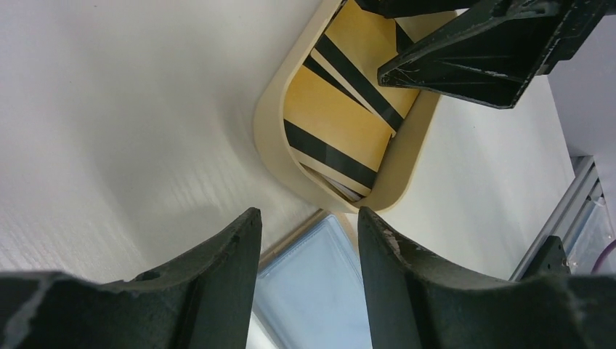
### State how much farther from the camera the spot at (x=221, y=50) is than the spot at (x=123, y=142).
30mm

### What's the distance from my viewpoint to the spot at (x=217, y=197)?
176mm

### Tell me the distance from the viewpoint to the spot at (x=555, y=291).
32mm

### quick q: the spot at (x=598, y=315) farther from cam than the spot at (x=574, y=266)? (yes/no)
no

### So how far away from us is the spot at (x=280, y=258) in this picture?
187mm

